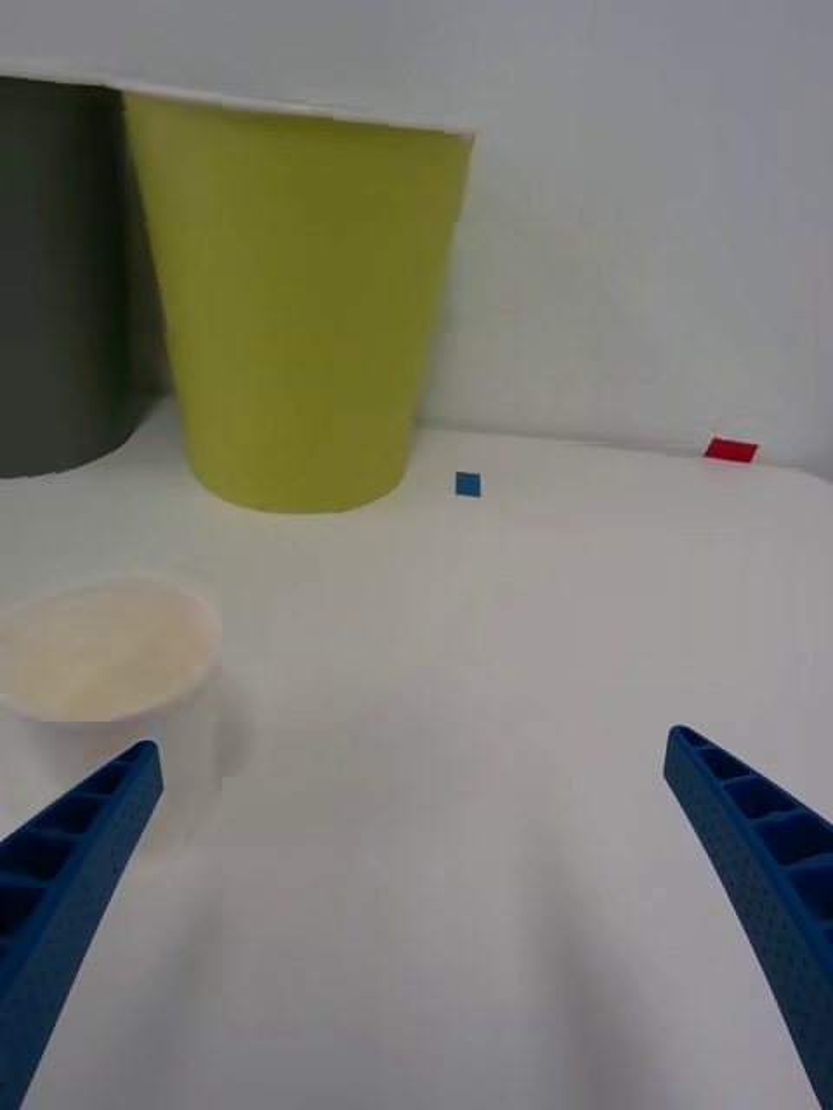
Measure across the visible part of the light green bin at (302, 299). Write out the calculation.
True size ≈ 22.4 cm
Opposite edges: (251, 505), (299, 115)
Size in pixels = √((299 − 251)² + (505 − 115)²) = 393 px
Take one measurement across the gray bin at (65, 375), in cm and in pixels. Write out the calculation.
True size ≈ 22.4 cm
Opposite edges: (66, 85), (66, 469)
Size in pixels = 469 − 85 = 384 px
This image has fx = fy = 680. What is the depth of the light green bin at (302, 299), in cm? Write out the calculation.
Depth = focal length × true size ÷ size in pixels = 680 × 22.4 ÷ 393 = 38.8 cm
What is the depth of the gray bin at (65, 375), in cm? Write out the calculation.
Depth = focal length × true size ÷ size in pixels = 680 × 22.4 ÷ 384 = 39.7 cm
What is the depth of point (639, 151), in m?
0.479
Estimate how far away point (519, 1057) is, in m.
0.202
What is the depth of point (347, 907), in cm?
23.5
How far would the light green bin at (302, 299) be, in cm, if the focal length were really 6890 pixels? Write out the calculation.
Depth = focal length × true size ÷ size in pixels = 6890 × 22.4 ÷ 393 = 392.7 cm
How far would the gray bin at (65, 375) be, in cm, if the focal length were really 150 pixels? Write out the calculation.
Depth = focal length × true size ÷ size in pixels = 150 × 22.4 ÷ 384 = 8.8 cm
